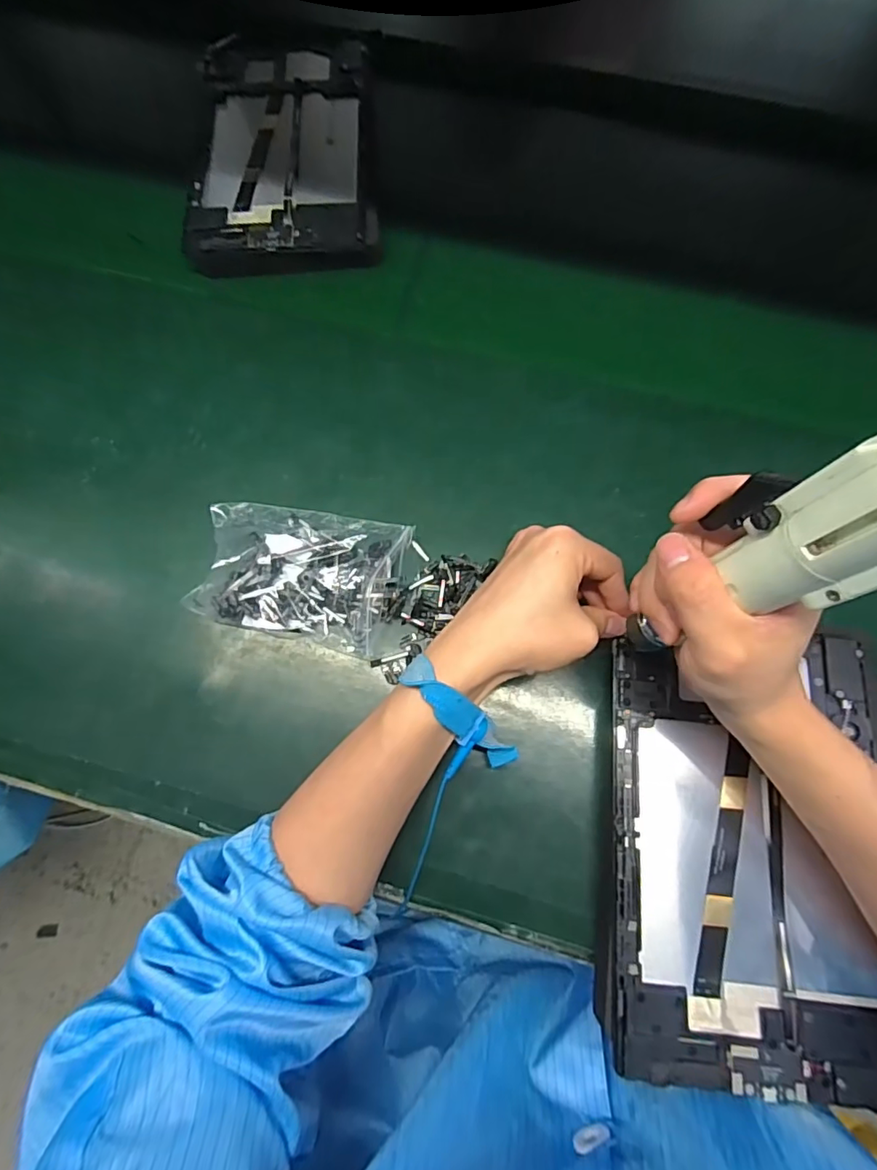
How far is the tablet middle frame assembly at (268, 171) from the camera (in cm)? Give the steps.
Opposite edges: (280, 45), (280, 273)
Actual size ≈ 20.5 cm
Size in pixels = 273 − 45 = 228 px
Focal length ≈ 530 px
Depth = focal length × actual size ÷ size in pixels = 530 × 20.5 ÷ 228 = 47.7 cm
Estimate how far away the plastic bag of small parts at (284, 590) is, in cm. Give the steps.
Opposite edges: (210, 519), (402, 567)
Actual size ≈ 13.6 cm
Size in pixels = √((402 − 210)² + (567 − 519)²) = 198 px
Depth = focal length × actual size ÷ size in pixels = 530 × 13.6 ÷ 198 = 36.4 cm
